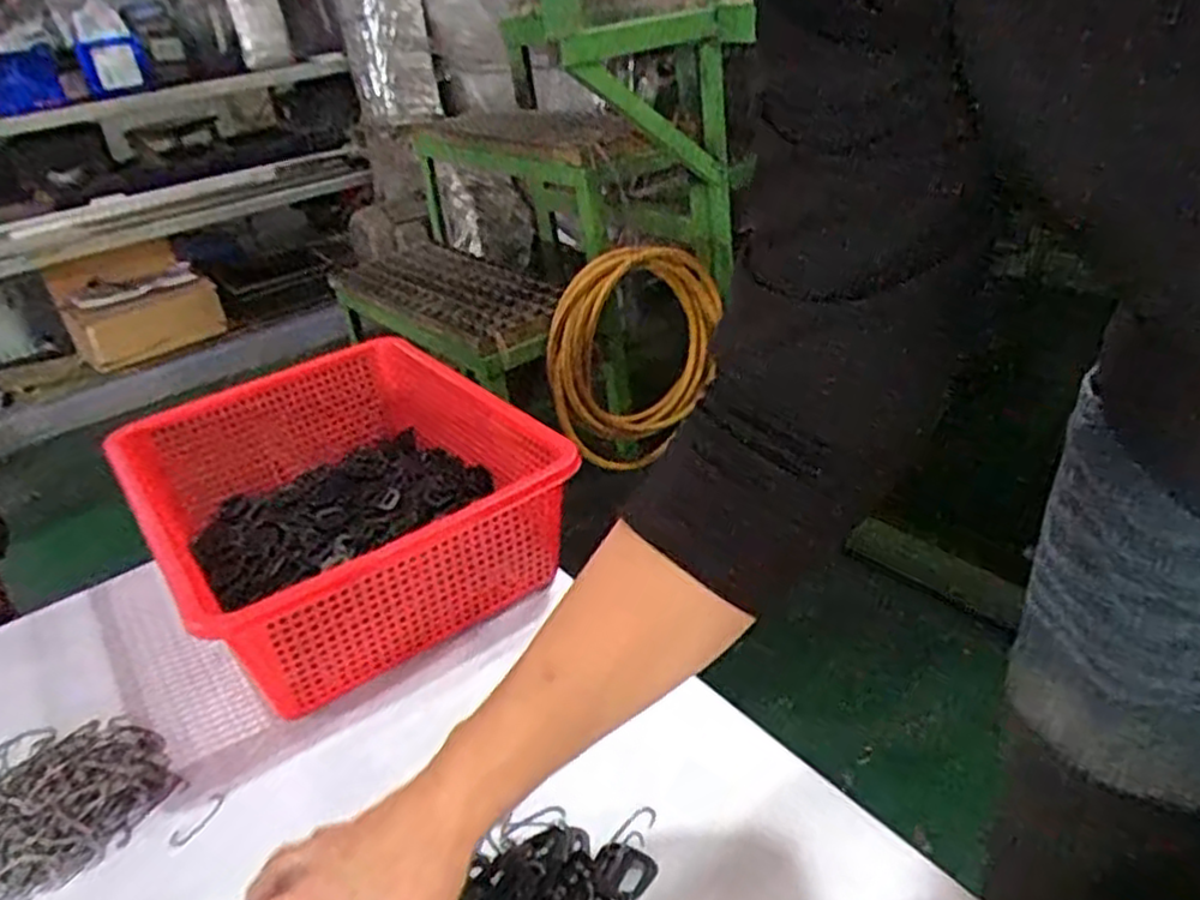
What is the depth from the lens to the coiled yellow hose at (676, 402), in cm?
148.5
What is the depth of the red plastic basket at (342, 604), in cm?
68.6
